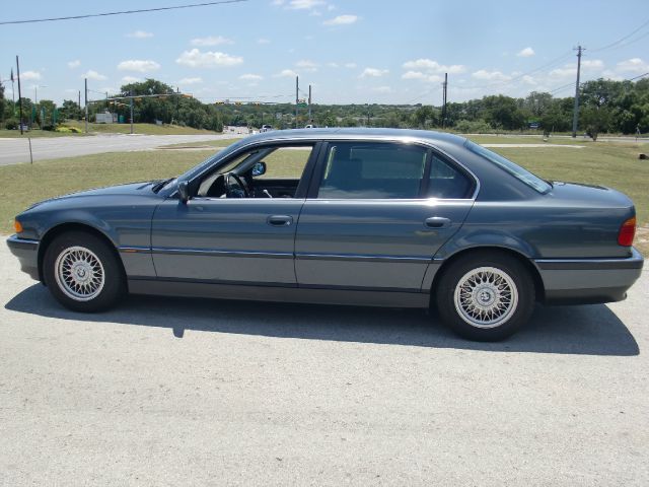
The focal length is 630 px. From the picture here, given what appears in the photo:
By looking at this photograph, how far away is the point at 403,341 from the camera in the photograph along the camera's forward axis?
15.5ft

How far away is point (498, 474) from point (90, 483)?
6.25 feet

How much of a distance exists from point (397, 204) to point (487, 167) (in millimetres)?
742

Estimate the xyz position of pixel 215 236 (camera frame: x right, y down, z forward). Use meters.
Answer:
(-0.86, -0.05, 4.93)

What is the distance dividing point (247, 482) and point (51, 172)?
58.3 feet

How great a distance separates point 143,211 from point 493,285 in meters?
2.81

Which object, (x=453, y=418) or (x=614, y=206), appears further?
(x=614, y=206)

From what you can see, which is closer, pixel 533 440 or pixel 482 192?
pixel 533 440

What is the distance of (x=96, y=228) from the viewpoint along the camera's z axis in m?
5.13

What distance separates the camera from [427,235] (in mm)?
4602

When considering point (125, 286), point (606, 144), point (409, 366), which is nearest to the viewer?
point (409, 366)

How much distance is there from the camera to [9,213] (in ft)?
35.1

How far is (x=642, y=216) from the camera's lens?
34.3ft

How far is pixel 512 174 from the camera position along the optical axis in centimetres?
477

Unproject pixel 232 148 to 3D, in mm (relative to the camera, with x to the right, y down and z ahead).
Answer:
(-745, -770, 5074)

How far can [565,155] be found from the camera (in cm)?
3091

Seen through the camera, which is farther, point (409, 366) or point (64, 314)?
point (64, 314)

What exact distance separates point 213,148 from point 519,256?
33438 millimetres

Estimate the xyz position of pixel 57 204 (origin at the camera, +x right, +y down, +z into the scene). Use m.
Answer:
(-2.27, -0.33, 5.31)

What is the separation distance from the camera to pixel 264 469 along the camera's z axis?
3.00m

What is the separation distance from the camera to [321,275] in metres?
4.81

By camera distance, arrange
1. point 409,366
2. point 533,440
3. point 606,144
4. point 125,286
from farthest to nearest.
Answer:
point 606,144
point 125,286
point 409,366
point 533,440

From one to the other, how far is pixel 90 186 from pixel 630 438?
14.0 m
